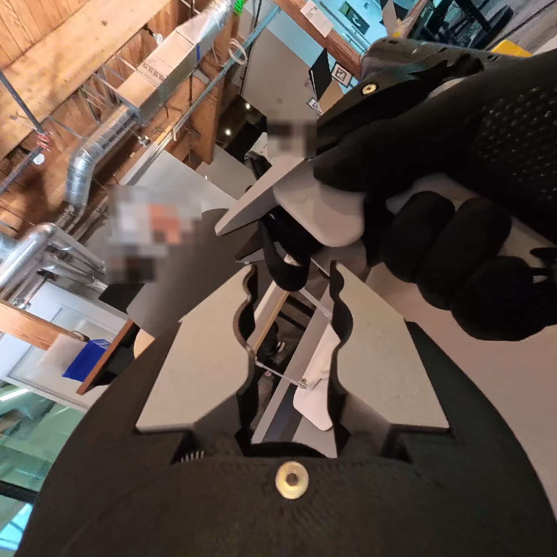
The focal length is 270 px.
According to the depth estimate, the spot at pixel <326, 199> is 13.0cm from the camera.
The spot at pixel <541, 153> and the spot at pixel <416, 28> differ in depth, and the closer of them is the spot at pixel <541, 153>.
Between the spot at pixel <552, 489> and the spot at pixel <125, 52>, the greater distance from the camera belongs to the spot at pixel <125, 52>.
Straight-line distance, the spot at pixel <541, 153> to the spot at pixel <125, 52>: 505.3cm.
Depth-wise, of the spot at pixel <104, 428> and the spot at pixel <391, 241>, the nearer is the spot at pixel <104, 428>.
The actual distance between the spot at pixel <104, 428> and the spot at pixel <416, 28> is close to 402.7cm.
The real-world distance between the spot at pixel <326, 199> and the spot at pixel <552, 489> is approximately 23.6cm.
